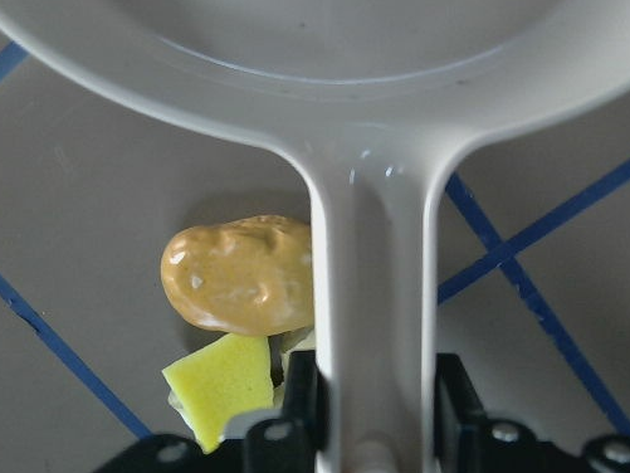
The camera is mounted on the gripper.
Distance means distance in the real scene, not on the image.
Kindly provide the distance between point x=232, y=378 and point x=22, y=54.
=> Measured in 3D, the distance from point x=232, y=378 to point x=22, y=54 is 18.6 cm.
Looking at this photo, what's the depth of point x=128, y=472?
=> From the viewpoint of this photo, point x=128, y=472 is 9.6 cm away.
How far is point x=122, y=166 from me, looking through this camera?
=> Point x=122, y=166 lies at roughly 29.5 cm from the camera.
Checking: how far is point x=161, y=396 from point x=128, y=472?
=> In the real scene, point x=161, y=396 and point x=128, y=472 are separated by 23.8 cm, point to point.
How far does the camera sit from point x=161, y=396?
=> In this image, the depth of point x=161, y=396 is roughly 32.2 cm.
